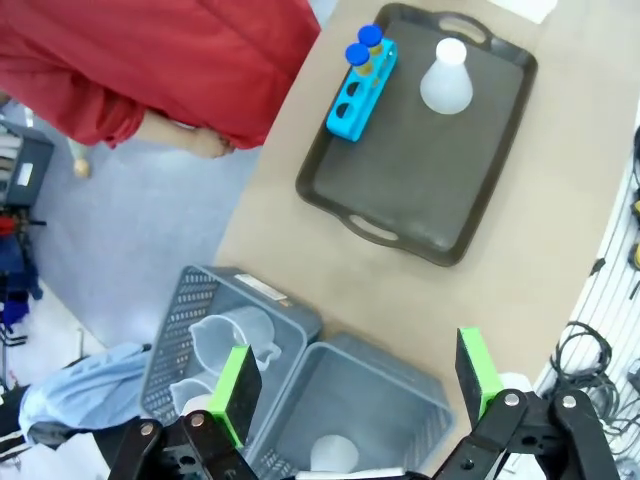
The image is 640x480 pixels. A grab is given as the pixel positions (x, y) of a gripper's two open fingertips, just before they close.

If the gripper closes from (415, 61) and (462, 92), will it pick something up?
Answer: No

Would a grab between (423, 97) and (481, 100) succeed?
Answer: No

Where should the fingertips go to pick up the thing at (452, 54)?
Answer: [[421, 62], [478, 63]]

